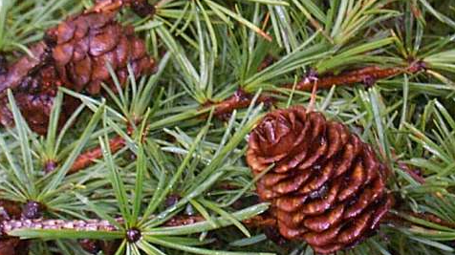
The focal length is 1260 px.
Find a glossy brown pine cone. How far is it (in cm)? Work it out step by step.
Pixel: (317, 179)
Edge pixels: (264, 119), (367, 234)
Apparent span = sqrt((367 - 264)^2 + (234 - 119)^2) = 154 px
Actual span: about 2.7 cm
Depth = focal length * actual span / apparent span = 1260 * 2.7 / 154 = 22.1 cm
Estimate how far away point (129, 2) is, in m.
0.260
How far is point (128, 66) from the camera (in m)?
0.251
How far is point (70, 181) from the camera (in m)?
0.240
